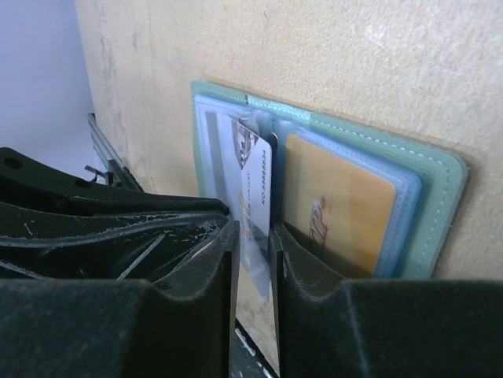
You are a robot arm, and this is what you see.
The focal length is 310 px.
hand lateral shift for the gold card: Right by 0.031 meters
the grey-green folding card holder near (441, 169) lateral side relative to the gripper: Right
